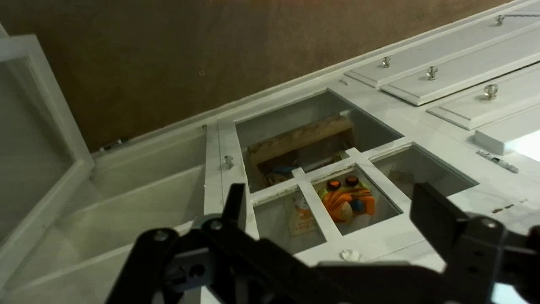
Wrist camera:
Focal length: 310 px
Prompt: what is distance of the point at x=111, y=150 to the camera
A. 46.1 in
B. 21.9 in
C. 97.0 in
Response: A

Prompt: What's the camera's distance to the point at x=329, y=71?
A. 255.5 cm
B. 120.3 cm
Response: B

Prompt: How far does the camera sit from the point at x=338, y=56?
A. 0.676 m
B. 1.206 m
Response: B

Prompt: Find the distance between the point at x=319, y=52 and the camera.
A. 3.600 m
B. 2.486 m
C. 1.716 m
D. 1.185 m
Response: D

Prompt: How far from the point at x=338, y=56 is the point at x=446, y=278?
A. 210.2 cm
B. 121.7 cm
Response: B

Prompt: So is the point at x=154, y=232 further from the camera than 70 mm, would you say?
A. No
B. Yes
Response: B

